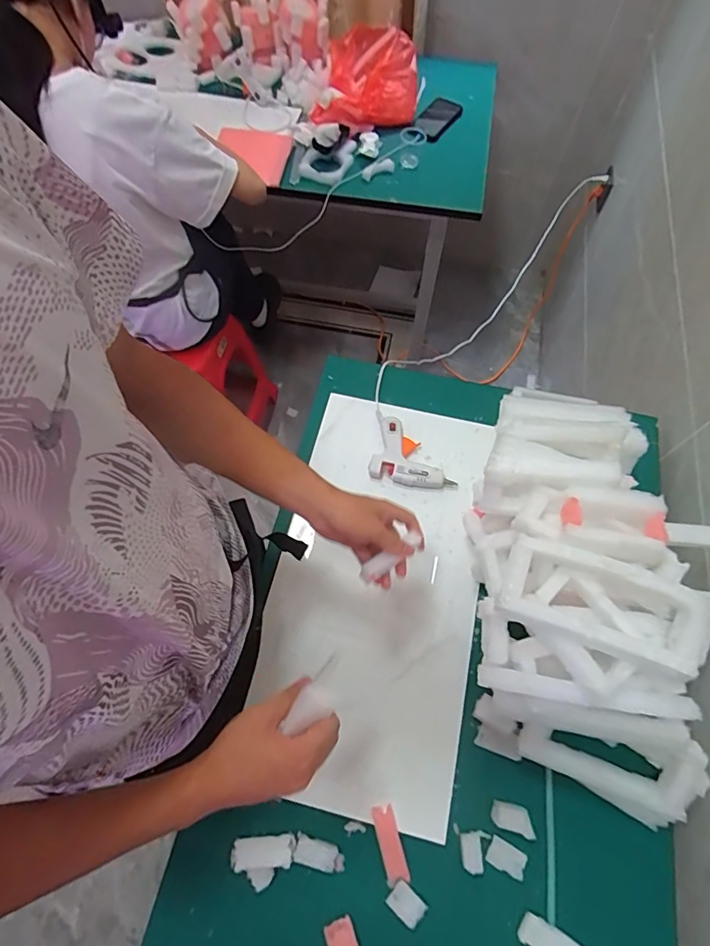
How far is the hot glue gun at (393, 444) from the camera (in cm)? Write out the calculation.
Edge pixels: (375, 409), (446, 487)
Physical span ≈ 16.8 cm
Span in the image = √((446 − 375)² + (487 − 409)²) = 105 px
Focal length ≈ 480 px
Distance = focal length × physical span ÷ span in the image = 480 × 16.8 ÷ 105 = 76.8 cm
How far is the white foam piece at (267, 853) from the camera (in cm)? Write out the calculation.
Edge pixels: (230, 854), (294, 848)
Physical span ≈ 7.5 cm
Span in the image = √((294 − 230)² + (854 − 848)²) = 64 px
Distance = focal length × physical span ÷ span in the image = 480 × 7.5 ÷ 64 = 56.2 cm
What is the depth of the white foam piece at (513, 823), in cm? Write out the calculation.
Edge pixels: (490, 812), (534, 830)
Physical span ≈ 5.7 cm
Span in the image = √((534 − 490)² + (830 − 812)²) = 48 px
Distance = focal length × physical span ÷ span in the image = 480 × 5.7 ÷ 48 = 57.0 cm
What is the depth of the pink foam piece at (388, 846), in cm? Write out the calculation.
Edge pixels: (380, 806), (399, 881)
Physical span ≈ 9.2 cm
Span in the image = √((399 − 380)² + (881 − 806)²) = 77 px
Distance = focal length × physical span ÷ span in the image = 480 × 9.2 ÷ 77 = 57.4 cm
